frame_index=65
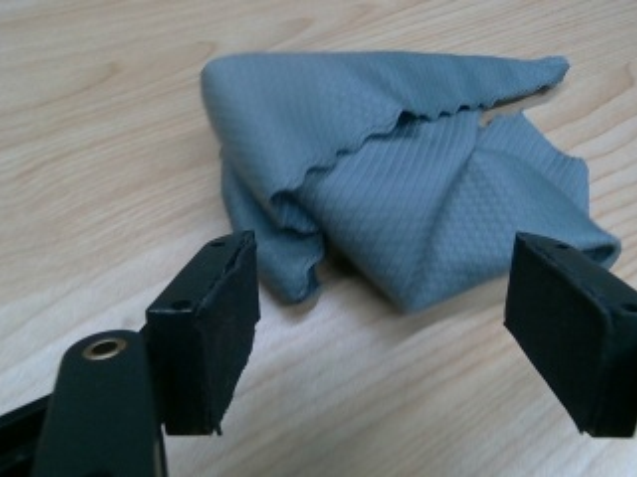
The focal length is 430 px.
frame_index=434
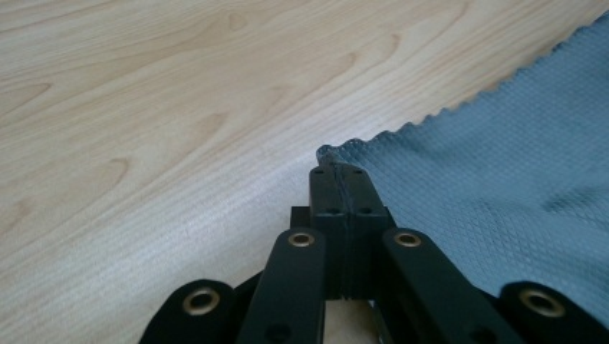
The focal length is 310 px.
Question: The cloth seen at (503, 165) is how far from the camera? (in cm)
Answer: 15.0 cm

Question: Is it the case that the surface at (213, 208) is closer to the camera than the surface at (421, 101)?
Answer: Yes

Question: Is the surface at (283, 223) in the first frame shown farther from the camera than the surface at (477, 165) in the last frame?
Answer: No

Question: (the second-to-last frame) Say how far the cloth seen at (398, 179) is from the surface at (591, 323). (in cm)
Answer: 7.1 cm

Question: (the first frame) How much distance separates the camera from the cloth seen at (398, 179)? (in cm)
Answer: 12.7 cm

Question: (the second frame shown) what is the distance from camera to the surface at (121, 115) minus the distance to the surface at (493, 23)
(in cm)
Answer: -4.9 cm

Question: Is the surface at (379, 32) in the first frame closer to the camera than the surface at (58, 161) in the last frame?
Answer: No

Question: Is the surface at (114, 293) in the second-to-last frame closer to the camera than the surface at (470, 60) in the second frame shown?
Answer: Yes

